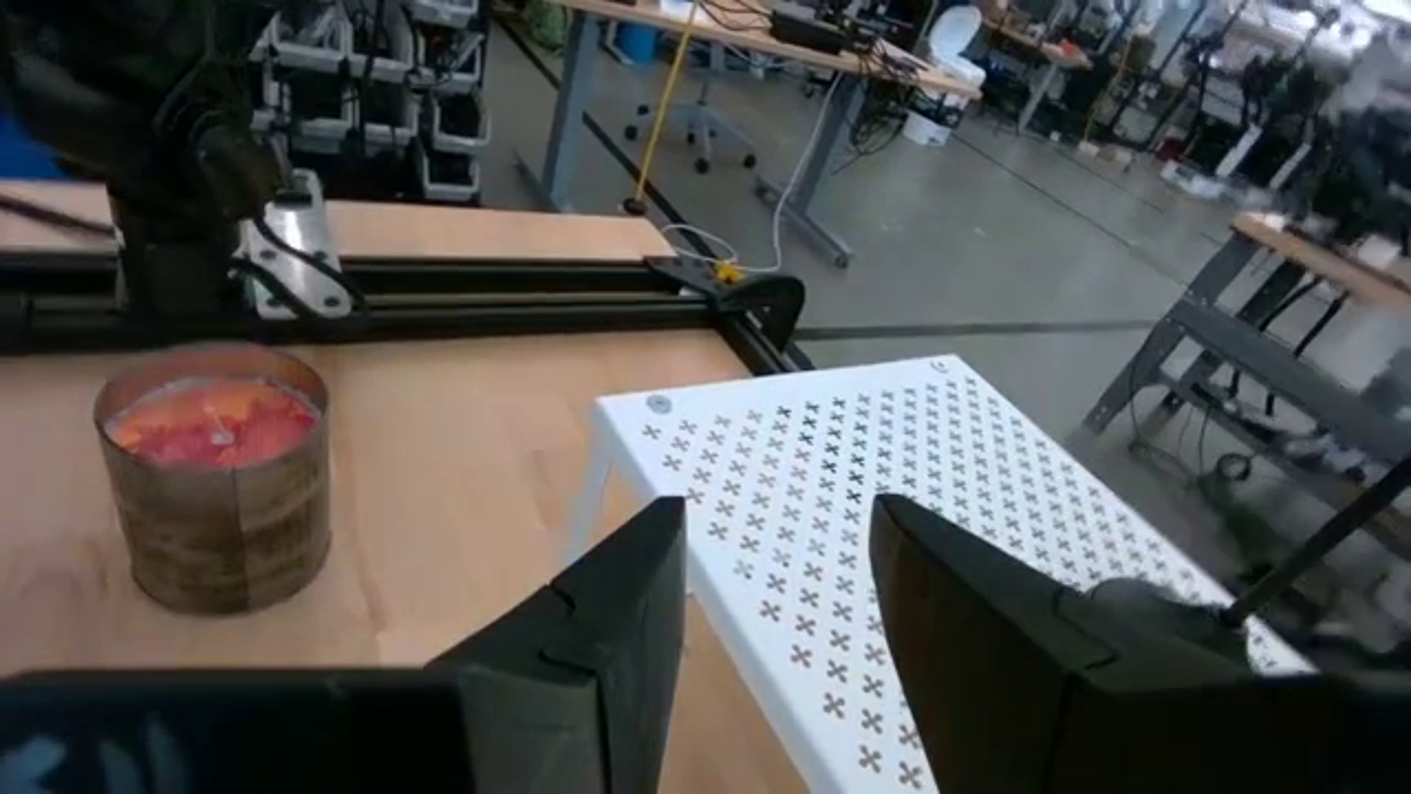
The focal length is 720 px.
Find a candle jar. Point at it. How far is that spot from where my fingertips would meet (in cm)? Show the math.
Where the fingertips would meet: at (774, 523), depth ≈ 10.9 cm
Candle jar: at (214, 477), depth ≈ 24.8 cm
Forward = object depth - fingertip depth = 24.8 - 10.9 = 13.9 cm
Right of the fingertips ≈ -18.2 cm
Down from the fingertips ≈ 0.8 cm
Total distance = √(forward² + right² + down²) = √(13.9² + (-18.2)² + 0.8²) = 22.9 cm
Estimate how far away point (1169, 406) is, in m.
2.743
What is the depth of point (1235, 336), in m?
2.128
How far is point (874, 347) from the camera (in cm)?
243.7
